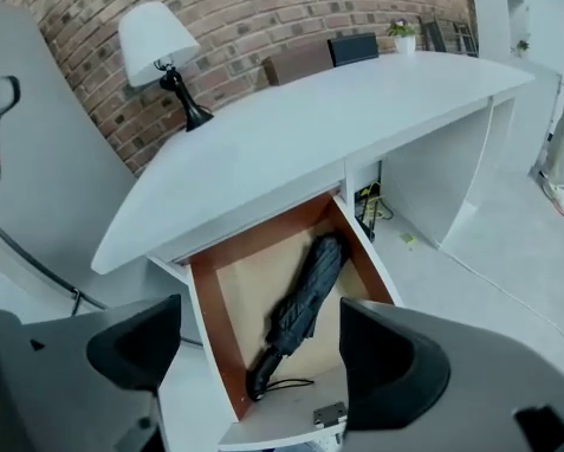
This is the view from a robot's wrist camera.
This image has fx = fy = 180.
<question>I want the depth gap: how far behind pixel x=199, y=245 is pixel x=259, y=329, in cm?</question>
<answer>8.7cm</answer>
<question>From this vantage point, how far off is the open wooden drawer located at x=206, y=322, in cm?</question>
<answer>25.5cm</answer>
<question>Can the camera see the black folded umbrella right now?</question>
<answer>Yes</answer>
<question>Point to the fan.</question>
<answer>No fan in view</answer>
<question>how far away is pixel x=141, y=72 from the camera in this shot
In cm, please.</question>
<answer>27.9cm</answer>
